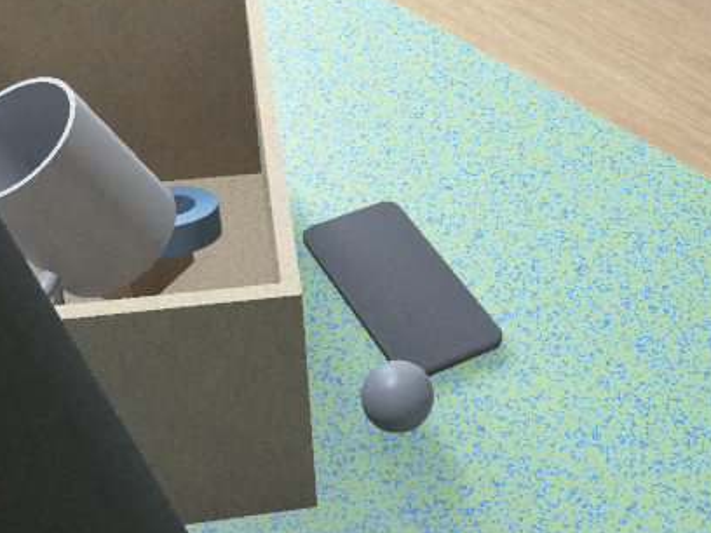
1. What's the distance from my viewpoint to the mug at column 75, row 192 in cm? Reply in plain English.
Close to 59.1 centimetres.
2. What's the distance from my viewpoint to the ball at column 398, row 396 in cm? Reply in plain English.
Close to 66.0 centimetres.
3. What's the distance from my viewpoint to the spot at pixel column 89, row 2 in cm? Reply in plain English.
Close to 74.8 centimetres.
4. What's the distance from my viewpoint to the spot at pixel column 417, row 410 in cm? Reply in plain English.
Close to 66.4 centimetres.
5. What's the distance from my viewpoint to the spot at pixel column 232, row 242 in cm? Reply in plain English.
Close to 80.5 centimetres.
6. What's the distance from my viewpoint to the phone at column 401, row 288 in cm? Reply in plain English.
Close to 76.4 centimetres.
7. How far away from the viewer does the spot at pixel column 53, row 218 sit in cm? Reply in plain English.
It's about 59.3 centimetres away.
8. Based on this photo, what's the distance between the ball at column 398, row 396 and the spot at pixel column 664, row 427 in cm? Reply in plain English.
Just about 16.6 centimetres.
